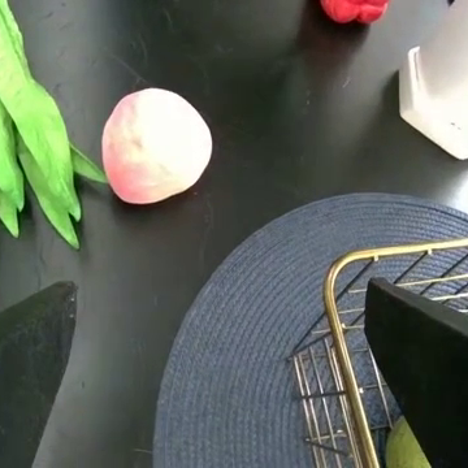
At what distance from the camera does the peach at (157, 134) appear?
27.1 cm
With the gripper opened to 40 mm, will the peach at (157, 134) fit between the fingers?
no
